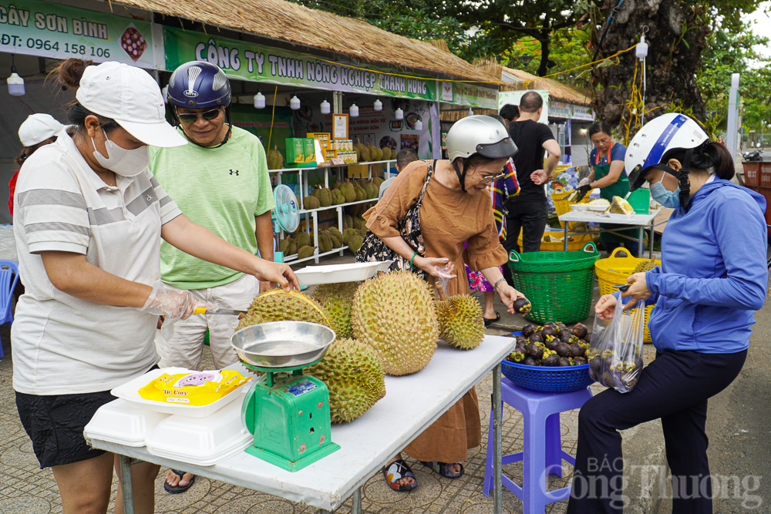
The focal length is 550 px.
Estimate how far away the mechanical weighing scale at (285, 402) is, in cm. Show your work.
Edge pixels: (284, 321), (285, 469)
Real size ~ 37.8 cm
Apparent size = sqrt((285 - 284)**2 + (469 - 321)**2) = 148 px
Depth = focal length * real size / apparent size = 550 * 37.8 / 148 = 140.5 cm
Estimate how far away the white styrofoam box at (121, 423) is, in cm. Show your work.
Edge pixels: (83, 433), (170, 414)
Real size ~ 24.7 cm
Apparent size = sqrt((170 - 83)**2 + (433 - 414)**2) = 89 px
Depth = focal length * real size / apparent size = 550 * 24.7 / 89 = 152.6 cm
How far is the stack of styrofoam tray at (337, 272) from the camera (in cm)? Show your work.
Edge pixels: (294, 271), (391, 264)
Real size ~ 34.0 cm
Apparent size = sqrt((391 - 294)**2 + (271 - 264)**2) = 97 px
Depth = focal length * real size / apparent size = 550 * 34.0 / 97 = 192.8 cm
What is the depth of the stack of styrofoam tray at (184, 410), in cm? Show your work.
Edge pixels: (111, 389), (254, 380)
Real size ~ 39.3 cm
Apparent size = sqrt((254 - 111)**2 + (389 - 380)**2) = 143 px
Depth = focal length * real size / apparent size = 550 * 39.3 / 143 = 151.2 cm
